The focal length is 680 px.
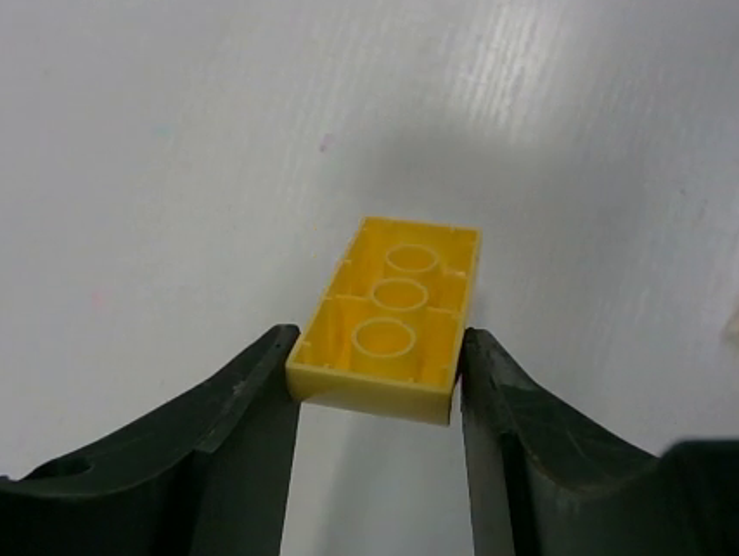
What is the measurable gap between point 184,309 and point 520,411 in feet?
0.63

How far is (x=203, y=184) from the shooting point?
26.9cm

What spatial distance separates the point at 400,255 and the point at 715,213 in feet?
0.45

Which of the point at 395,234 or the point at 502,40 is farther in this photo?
the point at 502,40

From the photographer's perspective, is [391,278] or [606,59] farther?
[606,59]

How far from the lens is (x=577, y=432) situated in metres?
0.09

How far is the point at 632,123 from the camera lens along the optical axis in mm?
245

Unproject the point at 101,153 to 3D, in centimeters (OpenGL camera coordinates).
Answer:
(-10.8, 5.1, -27.7)

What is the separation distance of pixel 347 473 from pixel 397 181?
0.357ft

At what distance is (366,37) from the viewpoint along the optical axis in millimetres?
265

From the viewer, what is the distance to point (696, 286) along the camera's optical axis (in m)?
0.23

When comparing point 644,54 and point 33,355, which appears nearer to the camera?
point 644,54

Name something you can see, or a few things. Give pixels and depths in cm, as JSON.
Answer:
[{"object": "yellow brick", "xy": [386, 314], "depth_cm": 14.5}]

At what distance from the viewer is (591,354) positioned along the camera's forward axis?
239 mm

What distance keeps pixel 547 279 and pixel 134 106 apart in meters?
0.18

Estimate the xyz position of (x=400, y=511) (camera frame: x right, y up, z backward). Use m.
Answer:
(0.011, -0.082, -0.243)

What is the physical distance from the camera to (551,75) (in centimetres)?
25.2

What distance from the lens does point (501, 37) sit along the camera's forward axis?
0.843 ft
